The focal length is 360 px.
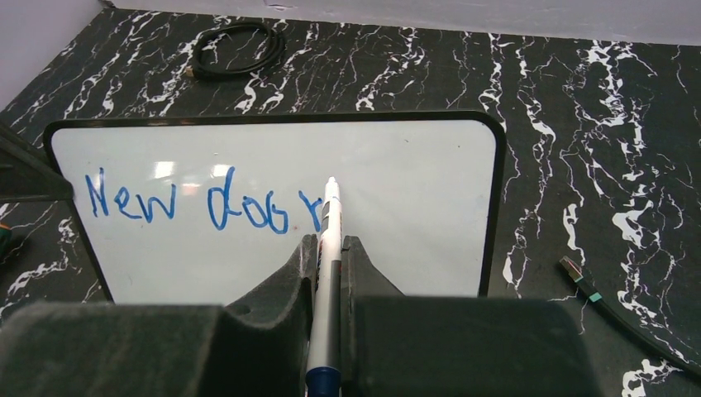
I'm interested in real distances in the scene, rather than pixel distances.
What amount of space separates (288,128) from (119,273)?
188 mm

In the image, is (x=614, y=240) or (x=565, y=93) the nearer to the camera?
(x=614, y=240)

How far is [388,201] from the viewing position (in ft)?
0.742

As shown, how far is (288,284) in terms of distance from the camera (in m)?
0.090

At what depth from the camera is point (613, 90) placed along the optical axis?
17.24 inches

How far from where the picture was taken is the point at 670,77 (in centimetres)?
43.8

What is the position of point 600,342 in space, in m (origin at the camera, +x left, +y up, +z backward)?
(-0.212, -0.120, -0.301)

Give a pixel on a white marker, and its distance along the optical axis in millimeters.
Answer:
(329,249), 134 millimeters

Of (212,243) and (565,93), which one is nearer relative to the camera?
(212,243)

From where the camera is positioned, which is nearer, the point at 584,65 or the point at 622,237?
the point at 622,237

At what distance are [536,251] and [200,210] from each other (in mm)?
305

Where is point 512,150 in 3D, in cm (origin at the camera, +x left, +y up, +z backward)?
(-18.6, 5.9, -41.0)

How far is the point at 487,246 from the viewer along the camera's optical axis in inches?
9.10

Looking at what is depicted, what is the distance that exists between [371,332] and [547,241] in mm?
374

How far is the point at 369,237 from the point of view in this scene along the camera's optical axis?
9.42 inches

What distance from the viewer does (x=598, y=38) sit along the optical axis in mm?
489

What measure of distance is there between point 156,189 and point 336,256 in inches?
6.85

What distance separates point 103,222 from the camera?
261mm
